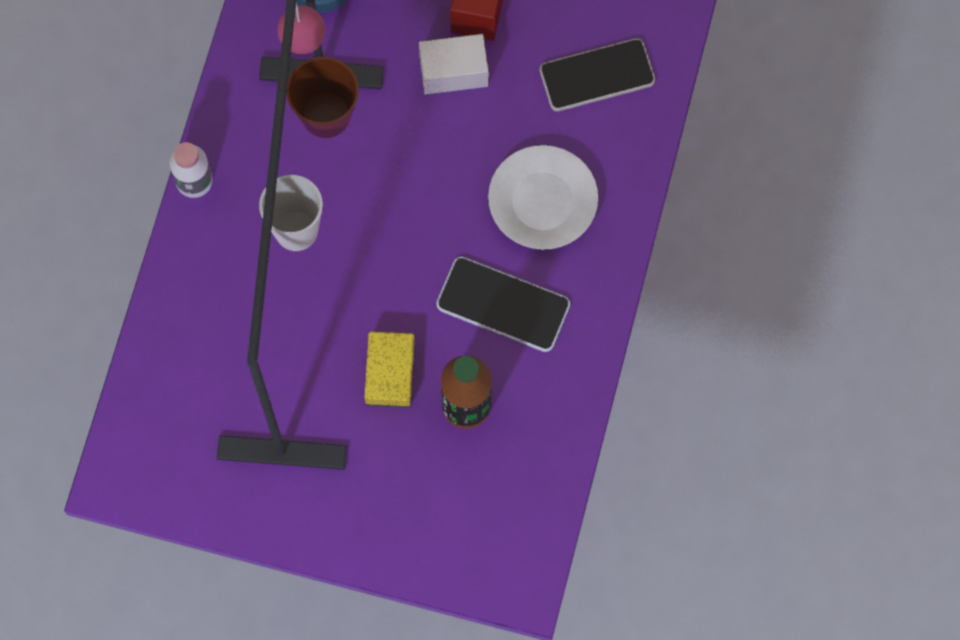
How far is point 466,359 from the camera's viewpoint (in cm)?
301.8

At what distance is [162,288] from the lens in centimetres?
323.0

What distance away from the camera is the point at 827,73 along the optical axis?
4.16 metres

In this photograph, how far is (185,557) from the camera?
154.83 inches

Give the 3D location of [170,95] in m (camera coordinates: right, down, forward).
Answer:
(-0.506, -0.367, 4.143)

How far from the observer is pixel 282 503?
3154 mm

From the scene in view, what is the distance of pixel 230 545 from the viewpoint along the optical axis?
313.9cm

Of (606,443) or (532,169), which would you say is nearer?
(532,169)

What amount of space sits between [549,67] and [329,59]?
0.49 m

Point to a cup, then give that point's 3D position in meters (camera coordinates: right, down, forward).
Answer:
(295, 212), at (-0.212, -0.124, 2.914)

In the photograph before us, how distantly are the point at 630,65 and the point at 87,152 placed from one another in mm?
1163

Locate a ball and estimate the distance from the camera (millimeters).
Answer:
(305, 30), 2958 millimeters

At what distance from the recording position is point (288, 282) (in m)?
3.23

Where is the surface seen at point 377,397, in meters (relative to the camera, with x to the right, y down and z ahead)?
(-0.128, 0.096, 3.154)

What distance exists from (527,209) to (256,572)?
0.95m

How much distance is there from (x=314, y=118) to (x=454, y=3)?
0.38 m

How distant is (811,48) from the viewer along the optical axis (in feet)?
13.68

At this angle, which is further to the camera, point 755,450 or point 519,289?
point 755,450
